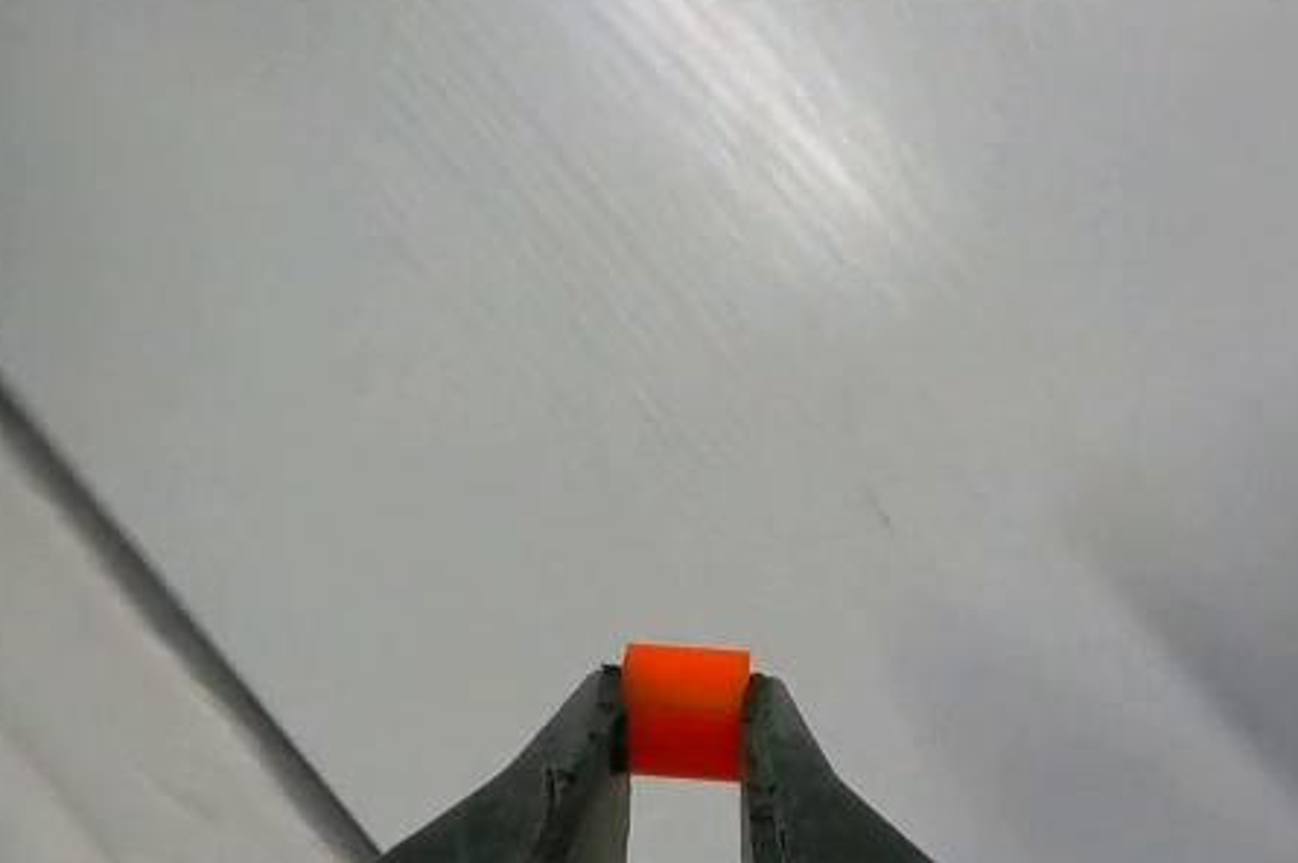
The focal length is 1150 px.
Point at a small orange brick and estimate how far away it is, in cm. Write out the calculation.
Location: (686, 709)
Endpoints: (681, 777), (686, 646)
Span in the image = sqrt((686 - 681)**2 + (777 - 646)**2) = 131 px
Physical span ~ 1.6 cm
Depth = focal length * physical span / span in the image = 1150 * 1.6 / 131 = 14.0 cm
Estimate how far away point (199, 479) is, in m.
0.321
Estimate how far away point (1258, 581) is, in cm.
20.4
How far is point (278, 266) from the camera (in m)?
0.282
